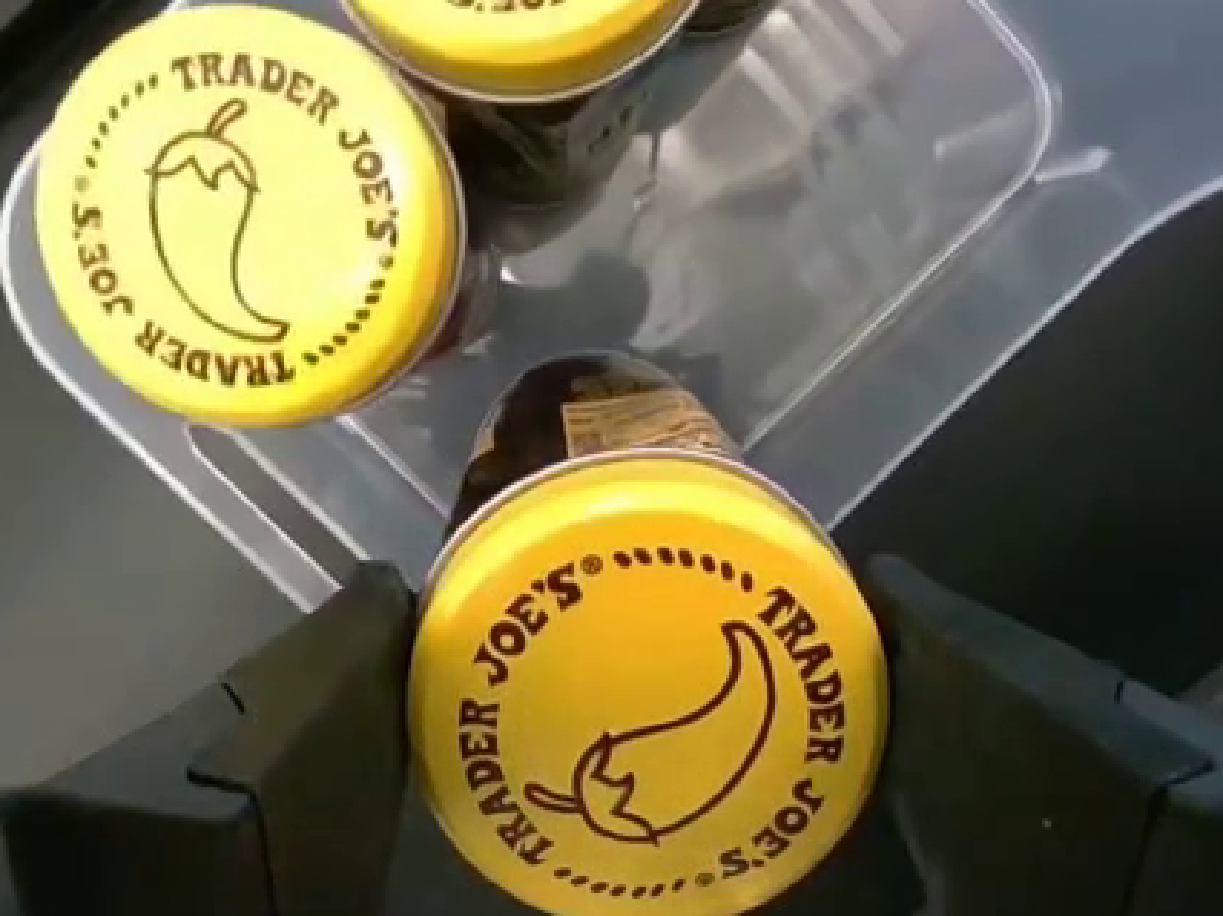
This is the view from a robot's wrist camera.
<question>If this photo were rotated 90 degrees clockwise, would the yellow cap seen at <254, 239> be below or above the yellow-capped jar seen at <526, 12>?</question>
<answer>above</answer>
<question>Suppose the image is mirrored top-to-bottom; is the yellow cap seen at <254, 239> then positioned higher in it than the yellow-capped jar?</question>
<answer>yes</answer>
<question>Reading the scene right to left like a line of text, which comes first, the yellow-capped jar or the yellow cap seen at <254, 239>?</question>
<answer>the yellow-capped jar</answer>
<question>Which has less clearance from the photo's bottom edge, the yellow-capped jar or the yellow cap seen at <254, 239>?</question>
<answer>the yellow cap</answer>
